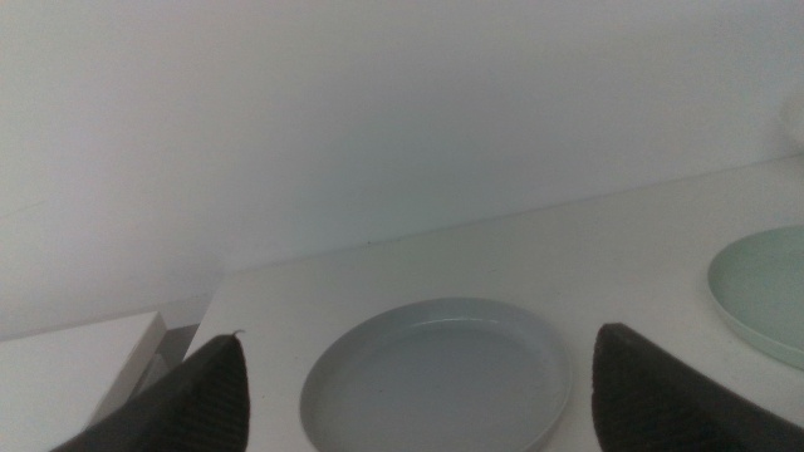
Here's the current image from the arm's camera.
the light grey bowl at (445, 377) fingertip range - 30.8 cm.
